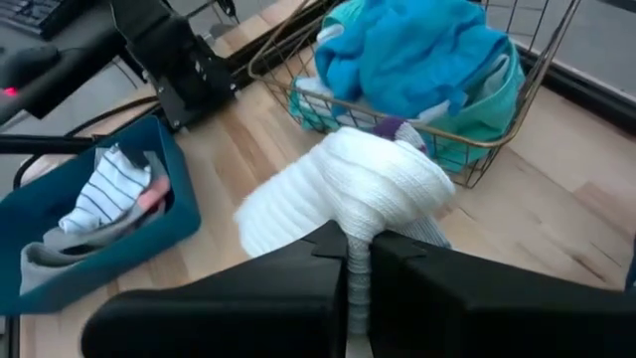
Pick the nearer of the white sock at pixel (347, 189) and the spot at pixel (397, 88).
The white sock at pixel (347, 189) is closest.
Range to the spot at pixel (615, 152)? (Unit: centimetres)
Estimated at 33.2 centimetres.
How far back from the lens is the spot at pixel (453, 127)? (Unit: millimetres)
Its depth is about 295 millimetres.
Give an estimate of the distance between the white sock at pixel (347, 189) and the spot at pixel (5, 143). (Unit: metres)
Approximately 0.548 metres.
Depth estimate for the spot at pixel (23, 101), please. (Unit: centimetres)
The spot at pixel (23, 101) sits about 62.2 centimetres away.
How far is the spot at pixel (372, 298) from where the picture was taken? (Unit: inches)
About 3.3 inches from the camera.
